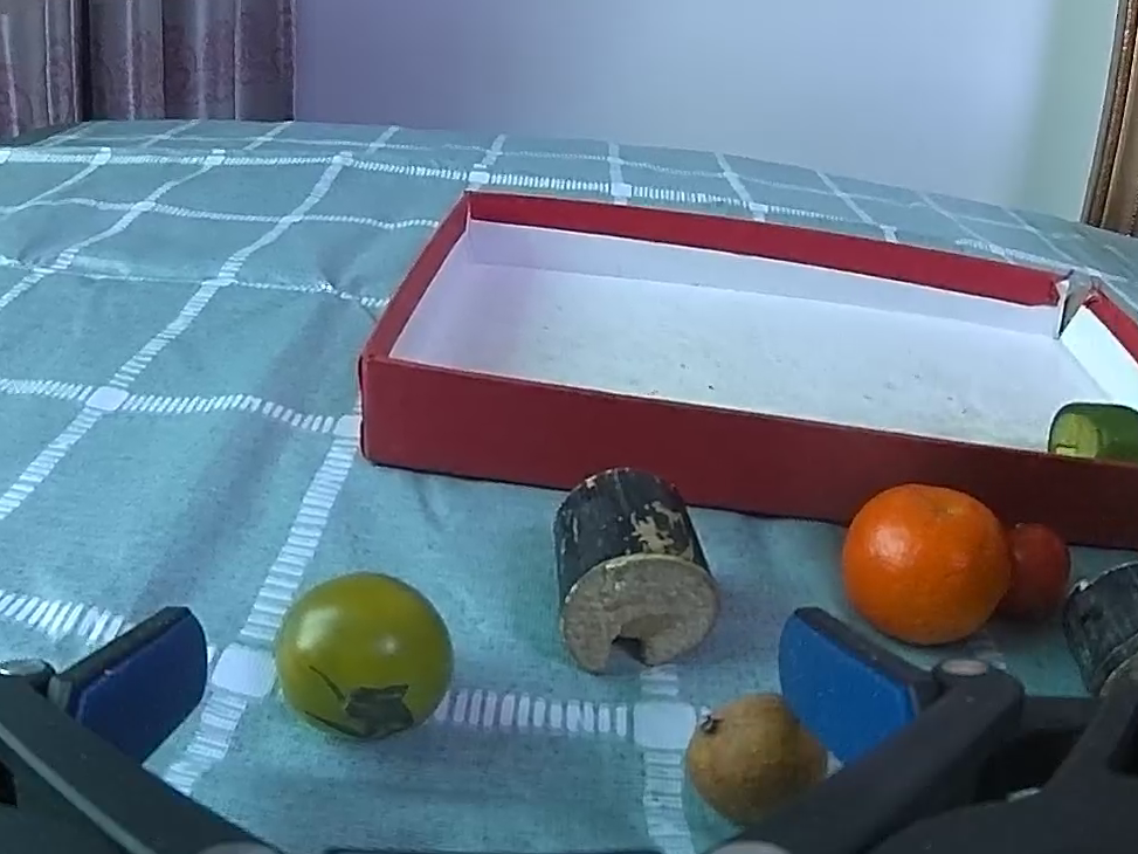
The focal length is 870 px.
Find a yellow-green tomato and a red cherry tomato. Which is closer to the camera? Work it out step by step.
Yellow-green tomato: pixel (360, 653), depth ≈ 15.2 cm
Red cherry tomato: pixel (1035, 570), depth ≈ 19.2 cm
Depths: 15.2 < 19.2
Closer to the camera: yellow-green tomato
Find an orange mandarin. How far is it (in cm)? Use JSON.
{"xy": [928, 560], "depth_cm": 18.4}
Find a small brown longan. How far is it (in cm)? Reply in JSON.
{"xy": [753, 757], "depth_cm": 14.0}
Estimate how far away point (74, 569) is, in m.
0.194
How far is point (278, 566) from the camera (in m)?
0.205
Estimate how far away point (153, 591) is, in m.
0.190
